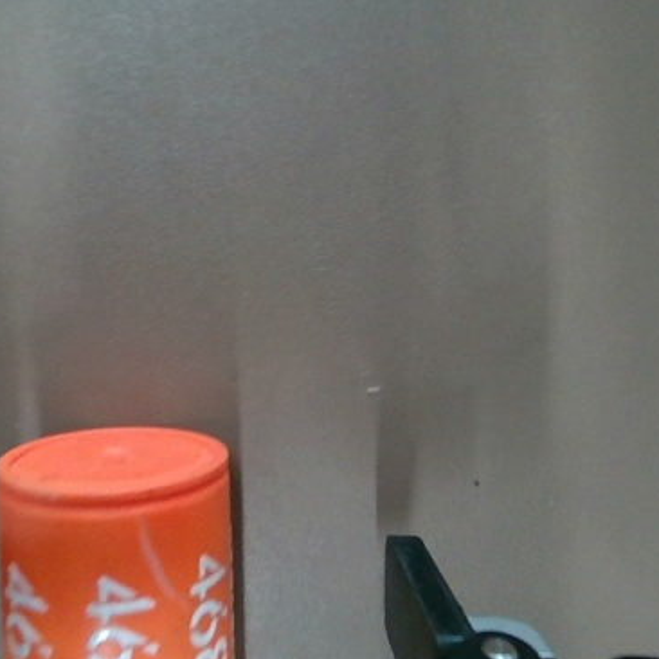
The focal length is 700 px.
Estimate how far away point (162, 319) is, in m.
0.159
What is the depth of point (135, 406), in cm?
16.0
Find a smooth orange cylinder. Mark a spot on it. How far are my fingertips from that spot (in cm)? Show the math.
Where the fingertips would meet: pixel (183, 556), depth ≈ 16.4 cm
Smooth orange cylinder: pixel (116, 537), depth ≈ 11.2 cm
Ahead = object depth - fingertip depth = 11.2 - 16.4 = -5.2 cm
Right of the fingertips ≈ -0.8 cm
Down from the fingertips ≈ -2.3 cm
Total distance = √(ahead² + right² + down²) = √((-5.2)² + (-0.8)² + (-2.3)²) = 5.7 cm
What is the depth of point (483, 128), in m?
0.158
